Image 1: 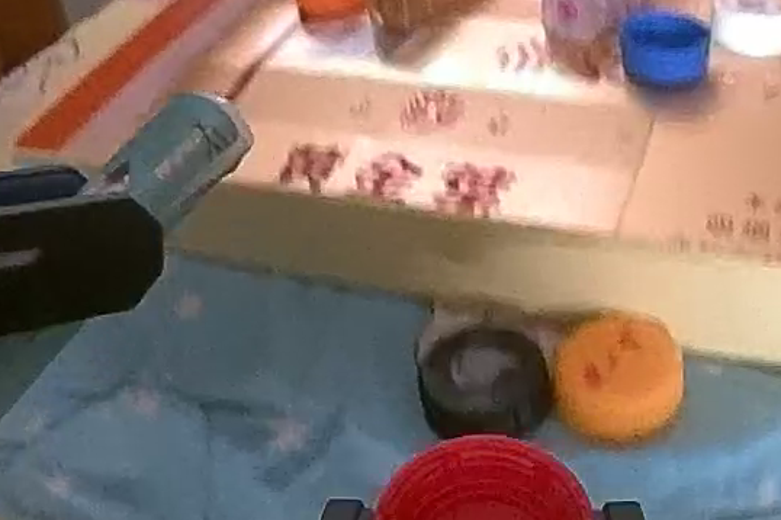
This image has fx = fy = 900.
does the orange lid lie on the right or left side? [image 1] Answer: right
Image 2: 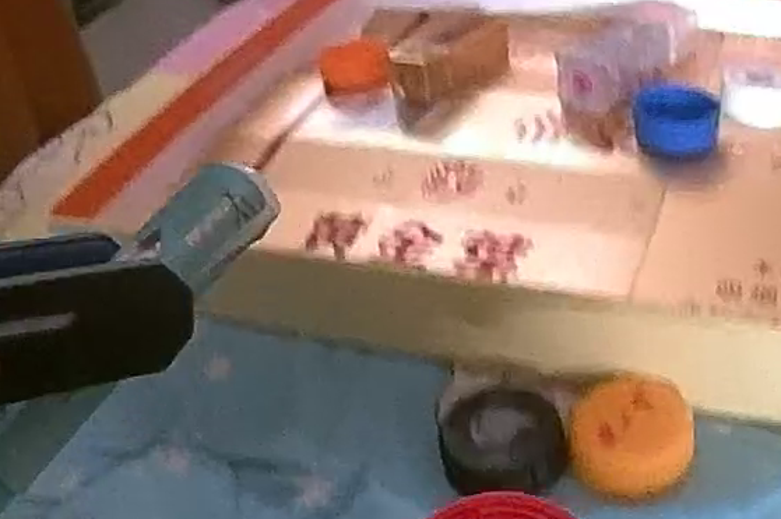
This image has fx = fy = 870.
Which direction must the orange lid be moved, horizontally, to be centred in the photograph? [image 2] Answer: left
